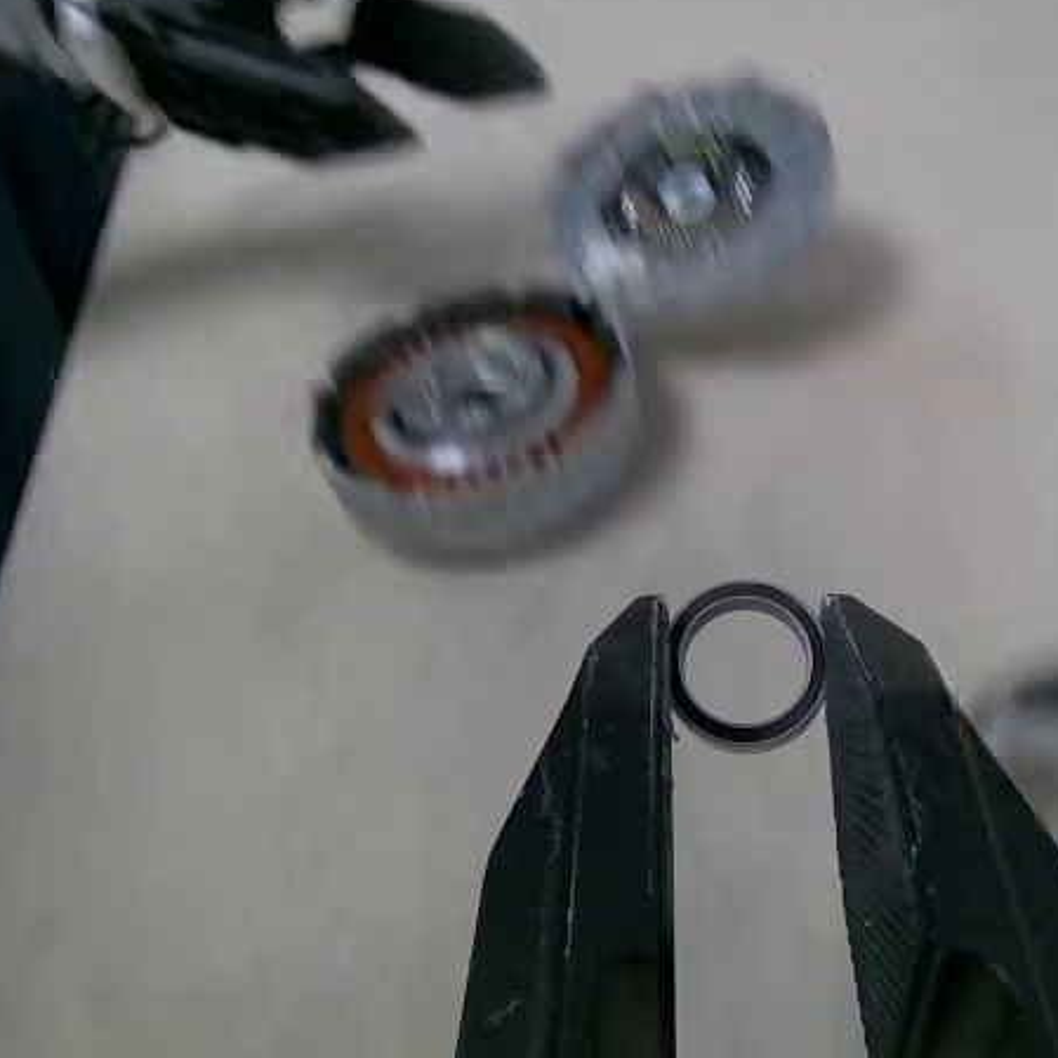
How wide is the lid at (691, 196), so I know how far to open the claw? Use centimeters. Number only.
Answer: 8.9
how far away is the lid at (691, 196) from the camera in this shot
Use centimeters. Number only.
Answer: 26.7
